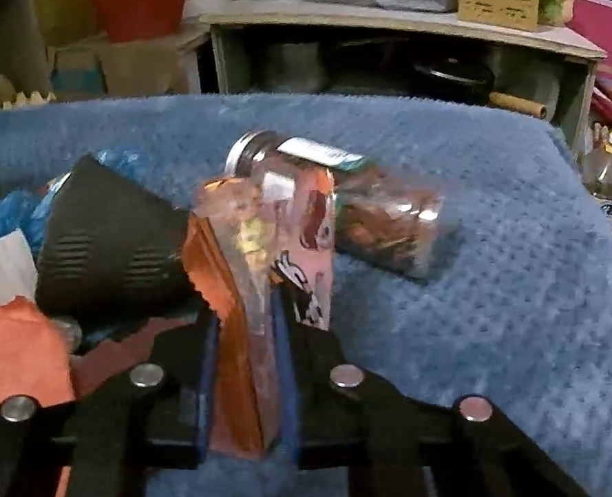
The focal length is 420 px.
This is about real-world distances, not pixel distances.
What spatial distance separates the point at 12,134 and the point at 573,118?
0.904 metres

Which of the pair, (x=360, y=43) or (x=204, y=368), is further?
(x=360, y=43)

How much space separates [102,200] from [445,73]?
0.689 m

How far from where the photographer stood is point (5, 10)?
23.26 inches

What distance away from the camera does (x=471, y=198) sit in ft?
0.970

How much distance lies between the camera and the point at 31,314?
0.552 ft

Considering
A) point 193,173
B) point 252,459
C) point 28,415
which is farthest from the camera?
point 193,173

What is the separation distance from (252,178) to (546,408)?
215mm

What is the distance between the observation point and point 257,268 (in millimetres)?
125

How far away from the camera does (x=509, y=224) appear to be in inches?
10.69

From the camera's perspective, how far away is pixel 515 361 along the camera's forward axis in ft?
0.632

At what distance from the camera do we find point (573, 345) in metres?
0.193

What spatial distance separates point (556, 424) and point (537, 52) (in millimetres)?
742

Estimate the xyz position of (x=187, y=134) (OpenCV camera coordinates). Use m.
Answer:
(-0.107, -0.103, 0.366)

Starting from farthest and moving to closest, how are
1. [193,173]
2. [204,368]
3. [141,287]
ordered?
1. [193,173]
2. [141,287]
3. [204,368]

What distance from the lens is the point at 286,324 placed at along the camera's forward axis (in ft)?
0.325

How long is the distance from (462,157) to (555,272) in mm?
140

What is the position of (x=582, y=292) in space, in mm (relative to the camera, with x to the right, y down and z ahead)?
(168, 33, 218)

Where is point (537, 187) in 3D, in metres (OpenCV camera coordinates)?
(0.185, -0.041, 0.298)

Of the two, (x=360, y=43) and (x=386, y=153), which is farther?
(x=360, y=43)

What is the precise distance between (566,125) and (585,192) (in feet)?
1.647

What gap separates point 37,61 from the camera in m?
0.657
